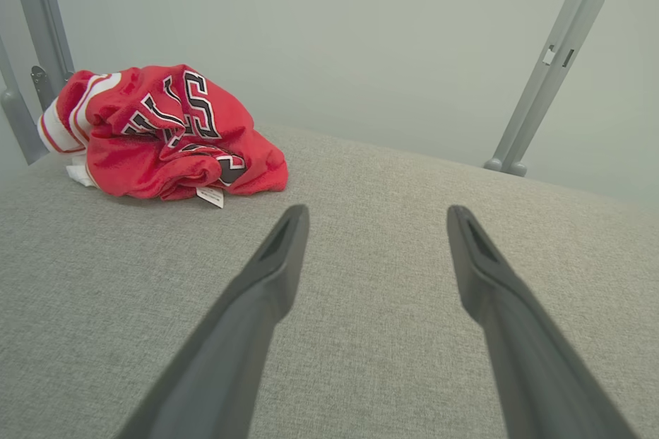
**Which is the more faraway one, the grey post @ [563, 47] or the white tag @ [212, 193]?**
the grey post

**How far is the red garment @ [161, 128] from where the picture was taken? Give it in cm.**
27.3 cm

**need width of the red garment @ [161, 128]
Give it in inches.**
4.3 in

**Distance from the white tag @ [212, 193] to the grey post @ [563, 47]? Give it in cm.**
64.9 cm

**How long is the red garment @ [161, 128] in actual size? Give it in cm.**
16.4 cm

